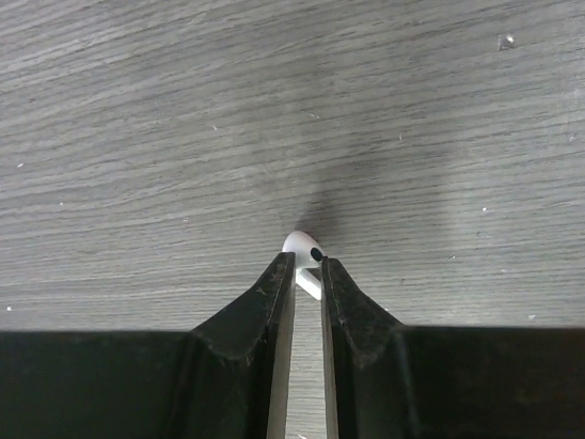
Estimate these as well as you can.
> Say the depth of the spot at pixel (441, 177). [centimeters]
13.5 centimeters
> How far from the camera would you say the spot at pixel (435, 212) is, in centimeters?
14.1 centimeters
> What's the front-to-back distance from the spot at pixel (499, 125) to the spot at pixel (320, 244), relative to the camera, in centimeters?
3.6 centimeters
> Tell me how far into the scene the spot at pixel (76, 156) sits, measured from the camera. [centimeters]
16.8 centimeters
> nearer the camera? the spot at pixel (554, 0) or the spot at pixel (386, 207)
the spot at pixel (554, 0)
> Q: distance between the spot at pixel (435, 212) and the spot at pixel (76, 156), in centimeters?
13.9 centimeters
